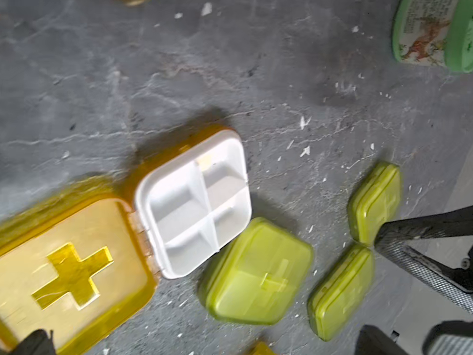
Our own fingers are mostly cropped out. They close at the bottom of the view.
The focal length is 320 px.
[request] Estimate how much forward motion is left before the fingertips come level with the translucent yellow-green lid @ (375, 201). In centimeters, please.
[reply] 19.5 centimeters.
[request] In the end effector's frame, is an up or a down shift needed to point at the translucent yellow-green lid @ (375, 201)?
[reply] Down.
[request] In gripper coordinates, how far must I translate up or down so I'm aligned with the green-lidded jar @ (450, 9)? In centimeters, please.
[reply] 8.2 centimeters up.
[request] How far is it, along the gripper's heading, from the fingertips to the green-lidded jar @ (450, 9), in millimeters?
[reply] 187 millimeters.
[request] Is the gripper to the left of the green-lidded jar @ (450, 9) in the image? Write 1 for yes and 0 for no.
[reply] 1
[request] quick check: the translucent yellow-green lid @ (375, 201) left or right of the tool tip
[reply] Right.
